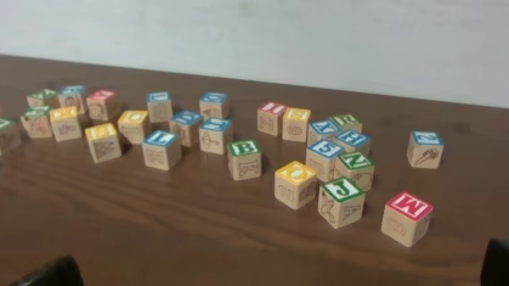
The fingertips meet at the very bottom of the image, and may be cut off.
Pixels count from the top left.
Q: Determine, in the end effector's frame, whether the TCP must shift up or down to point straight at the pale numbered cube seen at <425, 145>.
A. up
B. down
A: B.
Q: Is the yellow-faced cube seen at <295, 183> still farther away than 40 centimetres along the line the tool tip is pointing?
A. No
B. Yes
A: A.
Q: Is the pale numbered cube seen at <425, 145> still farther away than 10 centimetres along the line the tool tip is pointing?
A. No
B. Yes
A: B.
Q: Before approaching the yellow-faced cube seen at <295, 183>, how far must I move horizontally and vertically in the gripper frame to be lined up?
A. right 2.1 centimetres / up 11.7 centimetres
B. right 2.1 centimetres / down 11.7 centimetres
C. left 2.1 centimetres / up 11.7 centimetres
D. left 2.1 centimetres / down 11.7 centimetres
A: B.
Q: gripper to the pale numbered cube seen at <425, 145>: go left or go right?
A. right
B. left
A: A.
